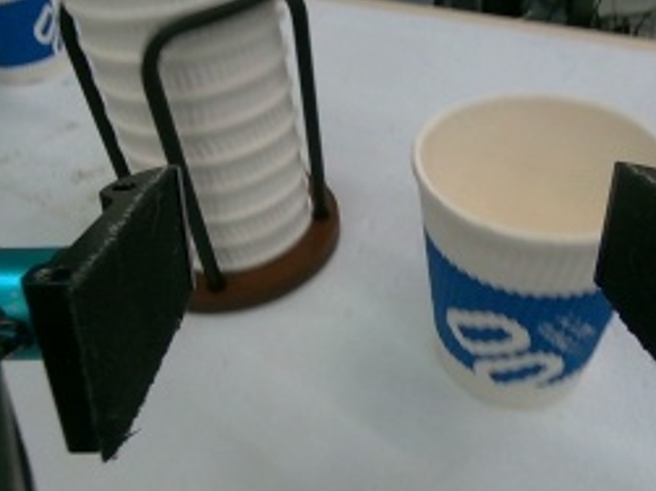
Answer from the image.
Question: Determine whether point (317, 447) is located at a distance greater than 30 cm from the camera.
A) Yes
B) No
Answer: B

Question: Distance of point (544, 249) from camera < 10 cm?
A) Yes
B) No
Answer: B

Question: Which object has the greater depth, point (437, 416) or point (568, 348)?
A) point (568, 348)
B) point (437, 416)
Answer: B

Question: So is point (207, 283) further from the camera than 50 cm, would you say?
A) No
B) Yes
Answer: A

